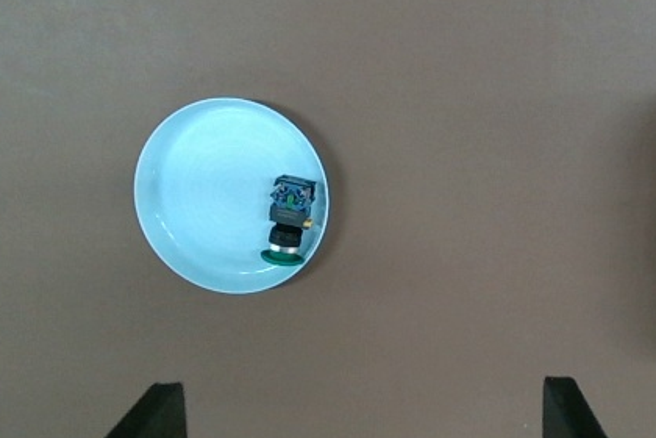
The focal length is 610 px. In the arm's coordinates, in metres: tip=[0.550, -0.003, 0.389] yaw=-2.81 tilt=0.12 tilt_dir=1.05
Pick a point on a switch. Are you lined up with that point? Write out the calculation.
Switch: pixel (291, 219)
Spot straight below the gripper: (433, 157)
Error right in the image: about -0.126 m
Error up in the image: about -0.049 m
Image right, in the arm's axes = (cos(yaw), sin(yaw)) = (cos(-2.81), sin(-2.81)) = (-0.946, -0.326)
Image up, in the arm's axes = (-sin(yaw), cos(yaw)) = (0.326, -0.946)
Move = error right * image right + error up * image up = -0.126 * (-0.946, -0.326) + (-0.049) * (0.326, -0.946) = (0.103, 0.087) m
New position = tip + move = (0.550, -0.003) + (0.103, 0.087) = (0.653, 0.084) m
Length of the move = sqrt(0.103^2 + 0.087^2) = 0.135 m
Lined up (within 0.02 m)? 0.135 >= 0.02, so no
